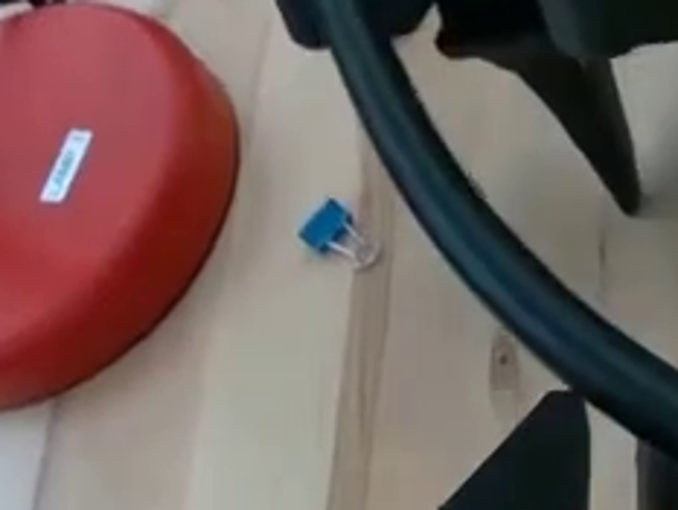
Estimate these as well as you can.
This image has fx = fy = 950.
The camera depth at point (382,368) is 0.27m.
Point (59,333) has a depth from the camera of 0.29m.
The camera's distance to point (667,217) comes out to 0.25m.
Measured from the camera, point (318,383) is 0.27m away.
